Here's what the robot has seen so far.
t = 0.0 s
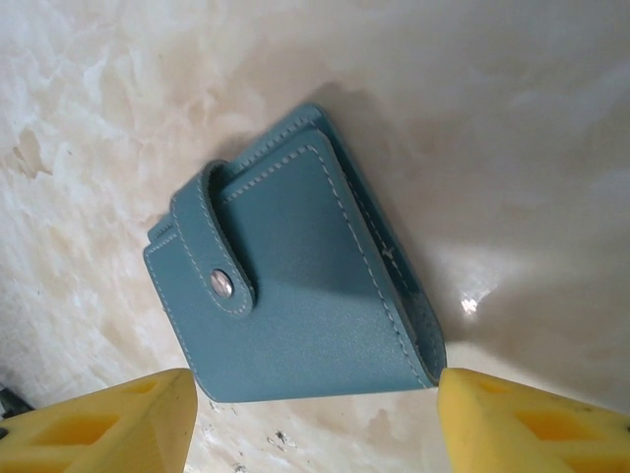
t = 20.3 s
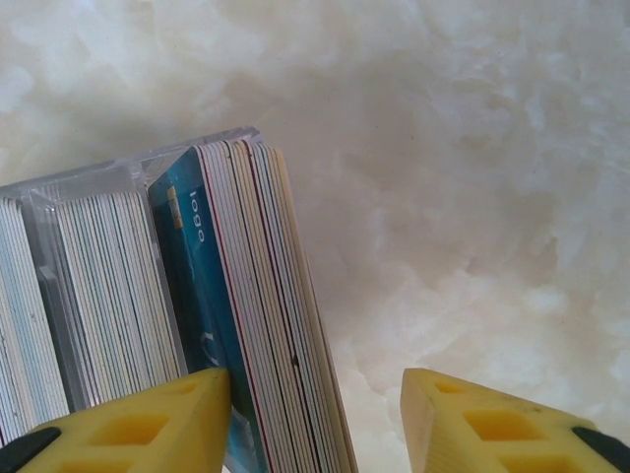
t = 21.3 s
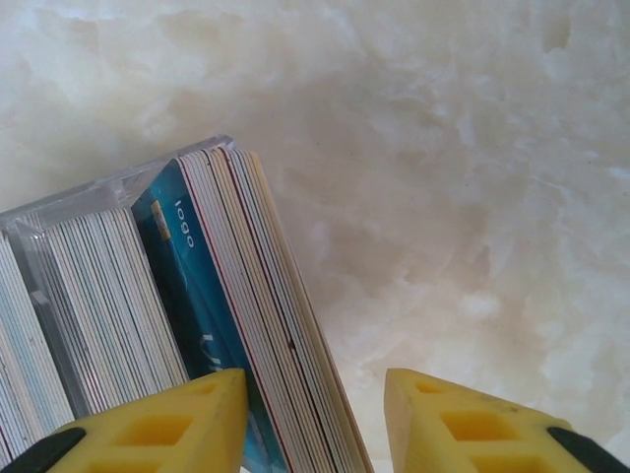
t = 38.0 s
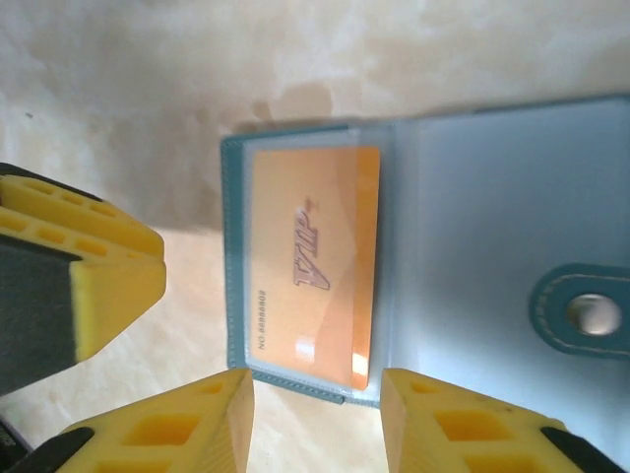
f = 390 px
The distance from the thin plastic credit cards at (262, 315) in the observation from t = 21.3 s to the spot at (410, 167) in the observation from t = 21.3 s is 11.4 cm.
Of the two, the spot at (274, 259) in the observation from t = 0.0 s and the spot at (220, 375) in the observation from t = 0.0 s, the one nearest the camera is the spot at (274, 259) in the observation from t = 0.0 s.
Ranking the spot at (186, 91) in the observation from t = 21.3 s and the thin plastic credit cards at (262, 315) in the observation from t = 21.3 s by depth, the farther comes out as the spot at (186, 91) in the observation from t = 21.3 s.
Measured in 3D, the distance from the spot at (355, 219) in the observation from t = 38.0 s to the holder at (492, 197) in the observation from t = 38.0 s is 4.4 cm.
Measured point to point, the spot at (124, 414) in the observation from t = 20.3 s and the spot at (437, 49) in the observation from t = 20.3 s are 16.5 cm apart.
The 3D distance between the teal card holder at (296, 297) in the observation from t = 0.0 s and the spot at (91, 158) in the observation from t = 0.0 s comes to 13.8 cm.
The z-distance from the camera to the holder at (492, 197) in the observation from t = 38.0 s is 11.1 cm.
